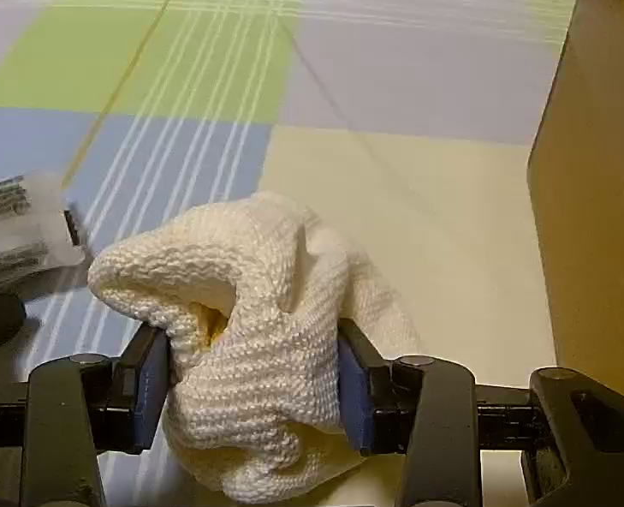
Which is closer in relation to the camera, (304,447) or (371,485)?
(304,447)

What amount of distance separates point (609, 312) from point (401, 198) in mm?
106

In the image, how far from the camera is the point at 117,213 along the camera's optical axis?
0.764 ft

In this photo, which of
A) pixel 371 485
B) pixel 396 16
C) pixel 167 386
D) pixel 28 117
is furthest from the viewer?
pixel 396 16

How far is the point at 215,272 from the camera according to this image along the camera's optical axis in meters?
0.12

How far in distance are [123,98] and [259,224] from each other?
0.18 meters

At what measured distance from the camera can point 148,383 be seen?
0.11 metres

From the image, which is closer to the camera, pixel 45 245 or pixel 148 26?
pixel 45 245

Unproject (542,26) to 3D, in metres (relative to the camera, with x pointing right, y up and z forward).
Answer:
(0.140, 0.130, 0.349)

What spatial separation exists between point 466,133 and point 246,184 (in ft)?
0.34

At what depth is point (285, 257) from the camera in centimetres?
12.3

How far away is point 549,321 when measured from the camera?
0.21 m

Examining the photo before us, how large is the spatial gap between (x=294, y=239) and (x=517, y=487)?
0.10 m

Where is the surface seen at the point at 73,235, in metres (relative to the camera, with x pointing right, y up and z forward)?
(-0.082, 0.005, 0.212)

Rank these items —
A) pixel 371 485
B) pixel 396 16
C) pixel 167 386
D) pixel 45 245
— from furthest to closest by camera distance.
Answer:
pixel 396 16, pixel 45 245, pixel 371 485, pixel 167 386

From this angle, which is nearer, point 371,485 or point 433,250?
point 371,485

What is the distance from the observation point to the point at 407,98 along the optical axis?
0.955ft

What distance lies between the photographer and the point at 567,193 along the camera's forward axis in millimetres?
207

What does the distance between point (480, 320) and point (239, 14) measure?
21.6cm

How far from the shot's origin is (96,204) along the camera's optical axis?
0.24 m

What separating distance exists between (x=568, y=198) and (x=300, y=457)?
0.430 feet

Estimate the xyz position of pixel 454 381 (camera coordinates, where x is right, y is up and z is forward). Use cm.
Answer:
(2.1, -1.9, 9.3)

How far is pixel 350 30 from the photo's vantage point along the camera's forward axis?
329 mm
